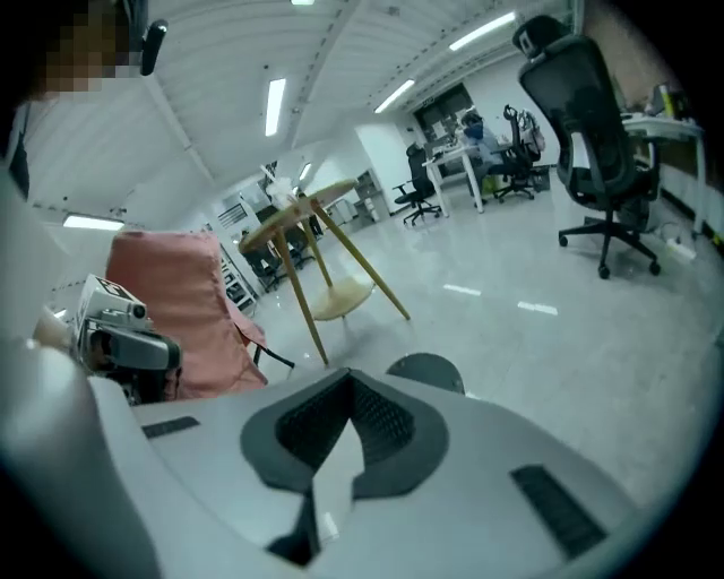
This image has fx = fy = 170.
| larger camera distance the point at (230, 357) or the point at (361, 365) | the point at (361, 365) |
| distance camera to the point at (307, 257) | 12.6 ft |
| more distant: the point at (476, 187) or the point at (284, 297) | the point at (284, 297) |
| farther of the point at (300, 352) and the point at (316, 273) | the point at (316, 273) |
